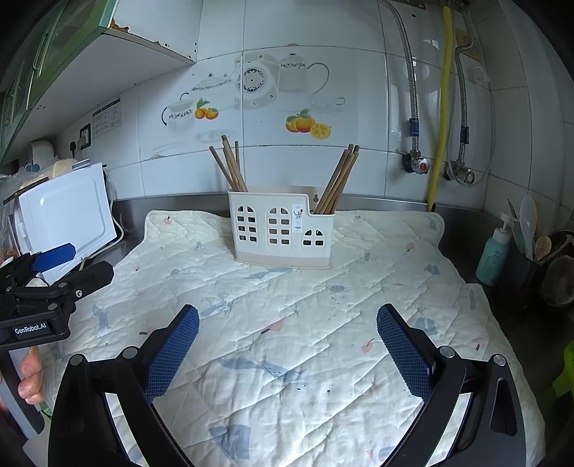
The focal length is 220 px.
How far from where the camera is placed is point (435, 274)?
36.9 cm

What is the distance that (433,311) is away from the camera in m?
0.280

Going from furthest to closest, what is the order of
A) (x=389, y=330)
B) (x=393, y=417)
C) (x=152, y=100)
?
1. (x=152, y=100)
2. (x=393, y=417)
3. (x=389, y=330)

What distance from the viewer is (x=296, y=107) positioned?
0.417 metres

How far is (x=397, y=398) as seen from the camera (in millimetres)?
170

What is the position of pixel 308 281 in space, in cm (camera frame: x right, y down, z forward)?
(3.8, 6.4, 37.9)

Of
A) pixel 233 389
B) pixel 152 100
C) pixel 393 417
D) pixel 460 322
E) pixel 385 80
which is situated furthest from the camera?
pixel 152 100

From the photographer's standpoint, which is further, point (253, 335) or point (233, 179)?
point (233, 179)

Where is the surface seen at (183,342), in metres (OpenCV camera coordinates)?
(-0.048, 0.046, 0.089)

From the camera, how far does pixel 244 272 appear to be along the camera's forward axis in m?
0.404

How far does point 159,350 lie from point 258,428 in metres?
0.160

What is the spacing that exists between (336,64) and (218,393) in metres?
0.607

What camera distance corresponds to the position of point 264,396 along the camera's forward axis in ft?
0.623

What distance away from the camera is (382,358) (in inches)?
8.80

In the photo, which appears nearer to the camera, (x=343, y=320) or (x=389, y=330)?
(x=389, y=330)

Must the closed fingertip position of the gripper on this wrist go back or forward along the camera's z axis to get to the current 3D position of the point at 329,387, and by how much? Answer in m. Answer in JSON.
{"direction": "forward", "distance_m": 0.068}

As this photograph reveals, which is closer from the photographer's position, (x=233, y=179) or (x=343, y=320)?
(x=343, y=320)

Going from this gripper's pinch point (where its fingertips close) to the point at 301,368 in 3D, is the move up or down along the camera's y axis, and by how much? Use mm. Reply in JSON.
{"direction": "down", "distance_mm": 103}

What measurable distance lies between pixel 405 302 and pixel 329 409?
216 millimetres

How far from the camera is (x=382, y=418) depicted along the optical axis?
0.152 meters

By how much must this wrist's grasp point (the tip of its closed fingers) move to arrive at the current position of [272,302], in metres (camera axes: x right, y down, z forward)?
(-0.022, 0.052, 0.200)

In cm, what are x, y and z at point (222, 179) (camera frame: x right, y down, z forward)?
(-15.7, -15.9, 51.1)

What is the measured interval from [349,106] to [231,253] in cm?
41.4

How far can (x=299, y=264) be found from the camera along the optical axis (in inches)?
16.39

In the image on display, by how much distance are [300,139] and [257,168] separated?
0.119 metres

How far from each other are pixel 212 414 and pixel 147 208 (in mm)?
587

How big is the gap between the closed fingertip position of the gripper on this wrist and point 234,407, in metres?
0.146
